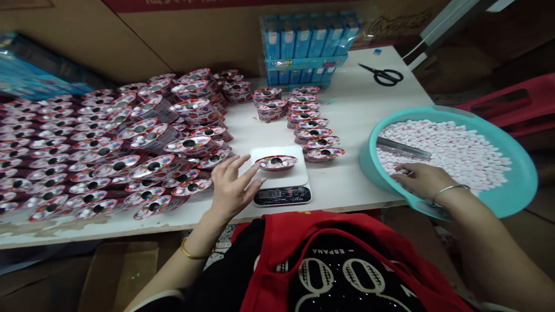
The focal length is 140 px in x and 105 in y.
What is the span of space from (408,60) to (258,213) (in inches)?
35.99

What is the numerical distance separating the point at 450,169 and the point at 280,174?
41.6 centimetres

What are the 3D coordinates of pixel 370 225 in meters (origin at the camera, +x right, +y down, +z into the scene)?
(0.105, 0.101, 0.149)

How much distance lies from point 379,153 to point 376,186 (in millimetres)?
119

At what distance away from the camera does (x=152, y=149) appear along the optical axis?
0.300 metres

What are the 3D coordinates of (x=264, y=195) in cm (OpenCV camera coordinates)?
(-2.9, 13.0, 34.0)

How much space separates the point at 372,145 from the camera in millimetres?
287

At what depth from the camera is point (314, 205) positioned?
0.348 metres

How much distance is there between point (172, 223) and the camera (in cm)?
35.3

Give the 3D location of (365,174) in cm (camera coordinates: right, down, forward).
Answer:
(24.4, 6.7, 36.8)

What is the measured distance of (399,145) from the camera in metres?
0.337

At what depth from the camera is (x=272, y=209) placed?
0.346 metres

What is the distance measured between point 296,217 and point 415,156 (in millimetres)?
390

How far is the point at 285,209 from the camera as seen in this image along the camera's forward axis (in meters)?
0.347

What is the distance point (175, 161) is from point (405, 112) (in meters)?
0.520

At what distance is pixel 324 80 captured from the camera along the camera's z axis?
0.441 meters

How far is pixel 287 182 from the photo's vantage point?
0.341 metres
